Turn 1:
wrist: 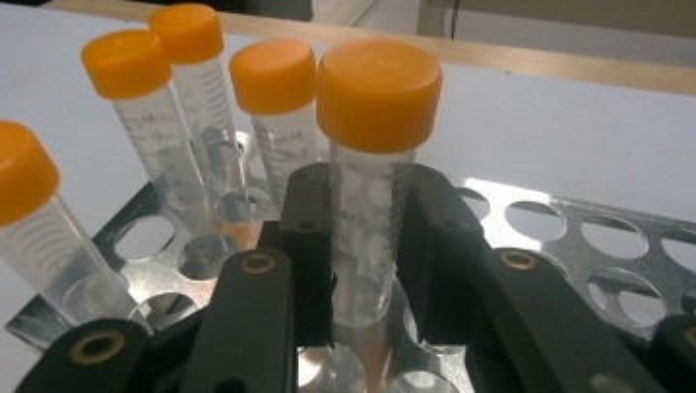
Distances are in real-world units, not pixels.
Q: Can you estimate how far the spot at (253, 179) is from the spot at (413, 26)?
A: 229.7 cm.
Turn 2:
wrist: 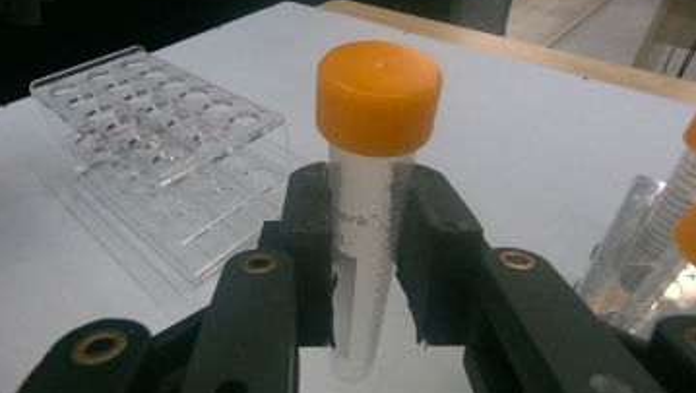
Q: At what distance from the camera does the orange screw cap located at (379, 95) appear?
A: 6.4 cm.
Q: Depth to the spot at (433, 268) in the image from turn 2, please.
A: 7.8 cm.
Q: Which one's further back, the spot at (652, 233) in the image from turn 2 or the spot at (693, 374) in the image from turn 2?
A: The spot at (652, 233) in the image from turn 2.
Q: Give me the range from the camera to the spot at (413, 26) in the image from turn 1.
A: 223.6 cm.
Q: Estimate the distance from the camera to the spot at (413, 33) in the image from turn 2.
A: 54.6 cm.
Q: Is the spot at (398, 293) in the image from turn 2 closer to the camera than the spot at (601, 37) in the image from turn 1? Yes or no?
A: Yes.
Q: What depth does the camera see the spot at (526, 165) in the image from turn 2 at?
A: 30.9 cm.
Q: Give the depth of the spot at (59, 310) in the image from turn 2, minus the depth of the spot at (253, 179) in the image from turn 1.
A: 6.9 cm.
